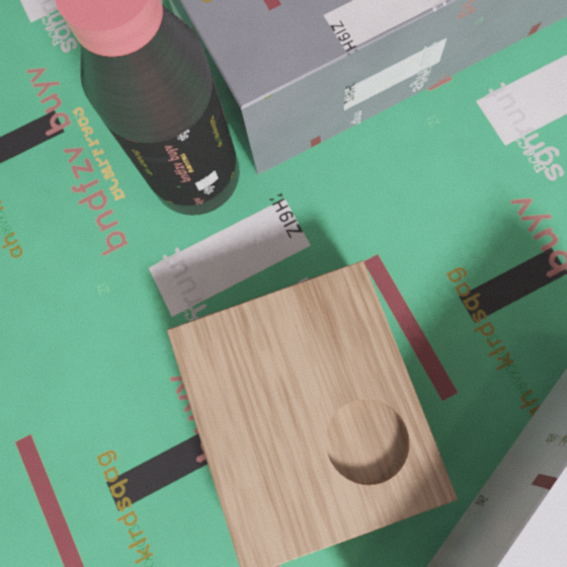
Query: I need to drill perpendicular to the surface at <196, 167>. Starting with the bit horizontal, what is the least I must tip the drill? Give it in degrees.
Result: 0
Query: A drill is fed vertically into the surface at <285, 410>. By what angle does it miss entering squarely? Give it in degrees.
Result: 0
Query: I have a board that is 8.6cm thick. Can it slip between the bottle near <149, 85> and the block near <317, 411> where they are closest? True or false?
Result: False
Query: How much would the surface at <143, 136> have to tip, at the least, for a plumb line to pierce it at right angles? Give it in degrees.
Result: 90
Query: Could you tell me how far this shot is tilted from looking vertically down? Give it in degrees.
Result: 13
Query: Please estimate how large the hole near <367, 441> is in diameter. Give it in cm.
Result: 3.4
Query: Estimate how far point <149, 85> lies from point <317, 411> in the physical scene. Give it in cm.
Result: 14.2
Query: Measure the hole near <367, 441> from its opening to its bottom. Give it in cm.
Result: 0.8
